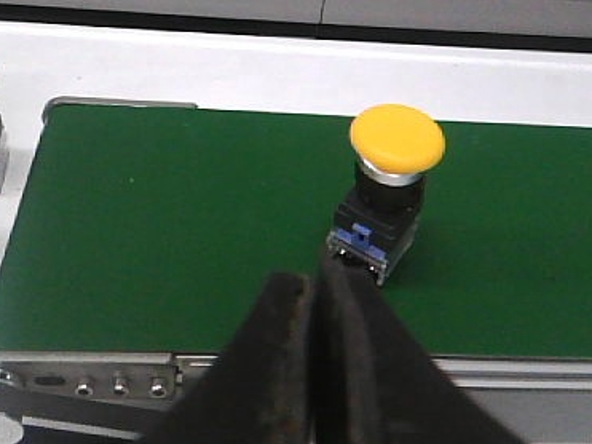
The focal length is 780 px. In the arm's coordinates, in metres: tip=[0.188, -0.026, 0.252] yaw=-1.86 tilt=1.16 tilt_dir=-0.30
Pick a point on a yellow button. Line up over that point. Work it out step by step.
Yellow button: pixel (396, 138)
Going straight down, the gripper lands: below the image
Error right in the image ~ 0.041 m
Error up in the image ~ 0.169 m
Image right, in the arm's axes = (cos(yaw), sin(yaw)) = (cos(-1.86), sin(-1.86)) = (-0.285, -0.958)
Image up, in the arm's axes = (-sin(yaw), cos(yaw)) = (0.958, -0.285)
Move = error right * image right + error up * image up = 0.041 * (-0.285, -0.958) + 0.169 * (0.958, -0.285) = (0.150, -0.087) m
Goal = tip + move = (0.188, -0.026) + (0.150, -0.087) = (0.338, -0.113) m
Length of the move = sqrt(0.150**2 + (-0.087)**2) = 0.173 m
Already lined up (within 0.02 m)? 0.173 >= 0.02, so no
